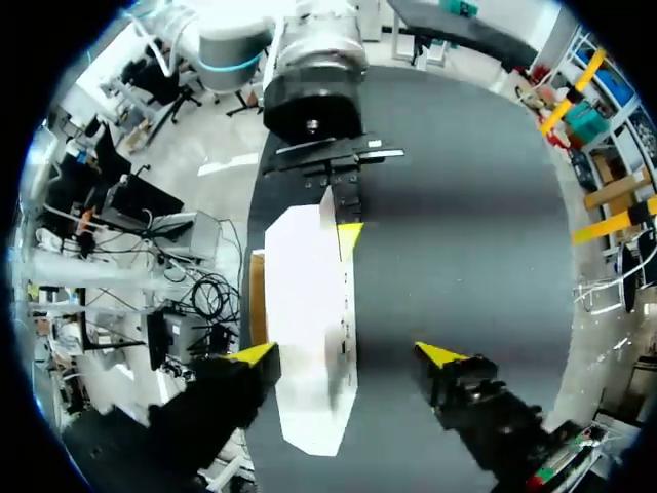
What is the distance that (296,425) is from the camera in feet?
0.406

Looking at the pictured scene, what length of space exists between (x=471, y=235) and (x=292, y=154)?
0.297 metres

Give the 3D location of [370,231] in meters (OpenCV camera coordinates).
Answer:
(0.041, -0.049, 0.324)

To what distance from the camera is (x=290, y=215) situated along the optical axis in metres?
0.141

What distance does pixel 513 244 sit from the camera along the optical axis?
11.83 inches

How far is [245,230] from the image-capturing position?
1058 mm

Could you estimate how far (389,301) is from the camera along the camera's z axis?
12.11 inches

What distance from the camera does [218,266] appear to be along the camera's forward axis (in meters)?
1.037

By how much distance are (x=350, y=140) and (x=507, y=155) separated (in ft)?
1.334

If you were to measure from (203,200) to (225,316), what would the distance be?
0.831 meters

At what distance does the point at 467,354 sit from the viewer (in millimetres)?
283

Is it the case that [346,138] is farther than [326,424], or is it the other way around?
[346,138]

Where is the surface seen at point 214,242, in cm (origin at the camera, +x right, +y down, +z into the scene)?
(-70.9, -11.3, 102.4)

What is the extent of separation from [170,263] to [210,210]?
0.462 meters

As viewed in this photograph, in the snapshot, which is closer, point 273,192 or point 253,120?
point 273,192

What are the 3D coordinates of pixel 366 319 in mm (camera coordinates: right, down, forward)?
(34, 82, 306)

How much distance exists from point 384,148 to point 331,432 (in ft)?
0.803

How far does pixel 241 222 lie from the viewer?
1.073 meters

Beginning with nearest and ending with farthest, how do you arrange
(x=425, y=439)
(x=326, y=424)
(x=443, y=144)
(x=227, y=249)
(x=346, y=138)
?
(x=326, y=424) < (x=346, y=138) < (x=425, y=439) < (x=443, y=144) < (x=227, y=249)

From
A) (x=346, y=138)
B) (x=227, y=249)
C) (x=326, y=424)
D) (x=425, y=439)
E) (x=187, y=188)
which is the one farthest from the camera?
(x=187, y=188)

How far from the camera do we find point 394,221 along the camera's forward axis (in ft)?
1.062

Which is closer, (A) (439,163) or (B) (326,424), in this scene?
(B) (326,424)

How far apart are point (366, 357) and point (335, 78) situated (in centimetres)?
32.9
